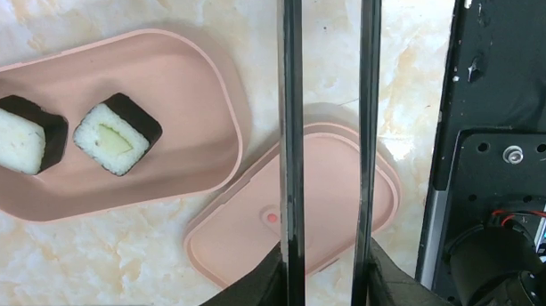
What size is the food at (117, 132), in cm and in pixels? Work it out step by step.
Real size ≈ 4.6 cm
Endpoints: (95, 160), (138, 107)
Size in pixels = √((138 - 95)² + (160 - 107)²) = 68 px
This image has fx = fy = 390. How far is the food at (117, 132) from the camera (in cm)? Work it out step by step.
Distance = focal length × real size / size in pixels = 390 × 4.6 / 68 = 26.4 cm
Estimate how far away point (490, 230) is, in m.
0.287
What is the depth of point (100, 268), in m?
0.341
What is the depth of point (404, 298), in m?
0.089
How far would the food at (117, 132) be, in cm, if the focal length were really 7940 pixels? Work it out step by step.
Distance = focal length × real size / size in pixels = 7940 × 4.6 / 68 = 537.1 cm
